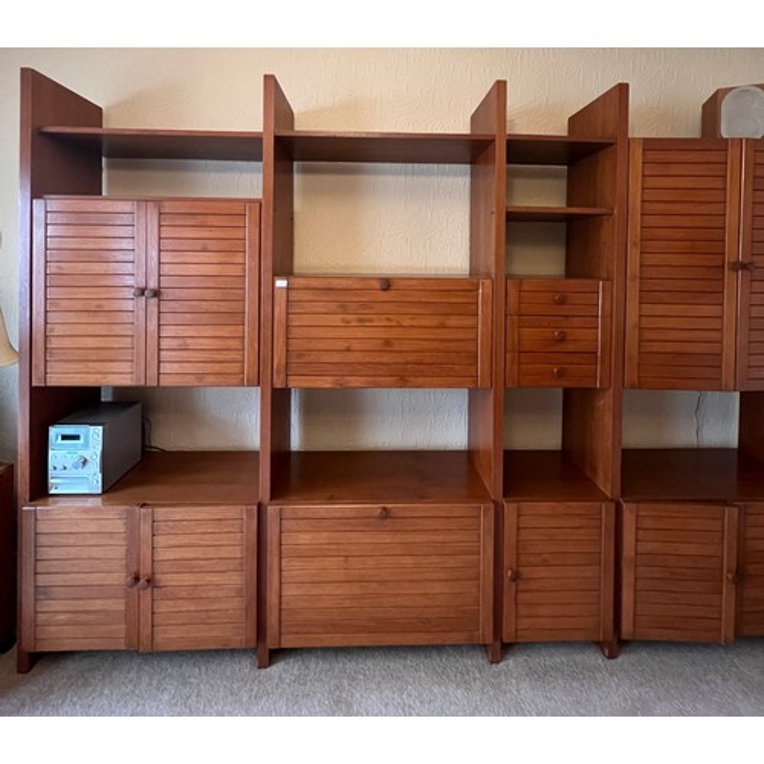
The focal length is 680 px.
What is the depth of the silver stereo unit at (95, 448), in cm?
218.8
